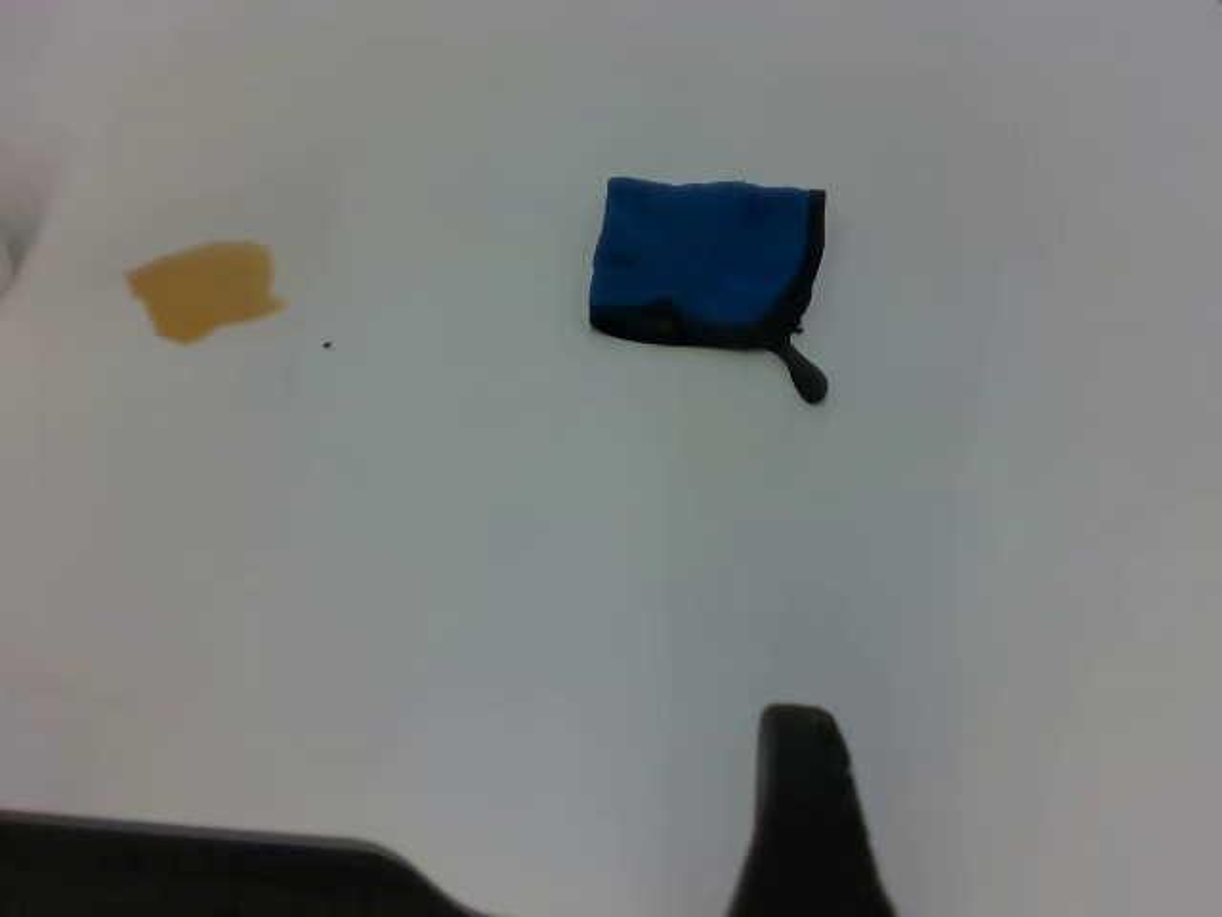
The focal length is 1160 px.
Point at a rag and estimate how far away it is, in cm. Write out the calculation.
Pixel: (707, 262)
Edges: (593, 273), (809, 296)
Size in pixels = √((809 − 593)² + (296 − 273)²) = 217 px
Real size ≈ 11.2 cm
Distance = focal length × real size ÷ size in pixels = 1160 × 11.2 ÷ 217 = 59.9 cm
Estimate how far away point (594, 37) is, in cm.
71.9
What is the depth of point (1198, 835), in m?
0.463
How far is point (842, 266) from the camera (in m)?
0.620
